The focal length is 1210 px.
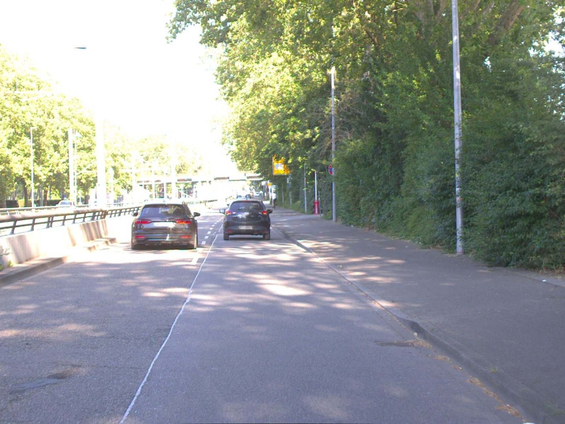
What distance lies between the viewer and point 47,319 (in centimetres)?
1537

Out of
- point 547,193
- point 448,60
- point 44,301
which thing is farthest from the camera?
point 448,60

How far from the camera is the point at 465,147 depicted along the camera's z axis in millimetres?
26494

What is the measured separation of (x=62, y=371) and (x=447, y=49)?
21.3m

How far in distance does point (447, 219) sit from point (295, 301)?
11.2m

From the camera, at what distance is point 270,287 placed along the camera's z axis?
20979 mm

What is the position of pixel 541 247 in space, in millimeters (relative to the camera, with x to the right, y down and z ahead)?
(4400, 596, 20582)

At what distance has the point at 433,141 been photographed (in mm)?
32964

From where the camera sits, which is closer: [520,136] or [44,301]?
[44,301]

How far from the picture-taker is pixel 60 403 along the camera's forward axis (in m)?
8.99

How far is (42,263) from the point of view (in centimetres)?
2515

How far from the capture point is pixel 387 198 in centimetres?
4307

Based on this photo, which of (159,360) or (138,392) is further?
(159,360)

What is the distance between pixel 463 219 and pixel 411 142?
11447mm

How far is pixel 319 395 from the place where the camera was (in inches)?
375

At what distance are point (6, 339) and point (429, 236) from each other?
20933 mm

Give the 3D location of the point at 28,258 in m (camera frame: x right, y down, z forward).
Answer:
(-5.25, 0.95, 24.93)

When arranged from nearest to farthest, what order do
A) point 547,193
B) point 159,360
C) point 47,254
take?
point 159,360 → point 547,193 → point 47,254

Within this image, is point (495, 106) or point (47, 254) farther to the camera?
point (47, 254)

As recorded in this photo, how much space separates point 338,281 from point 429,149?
11.7m

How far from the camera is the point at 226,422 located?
8.32 meters

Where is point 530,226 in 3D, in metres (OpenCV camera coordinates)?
(4.17, 0.25, 20.43)

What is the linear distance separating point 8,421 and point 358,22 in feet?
106
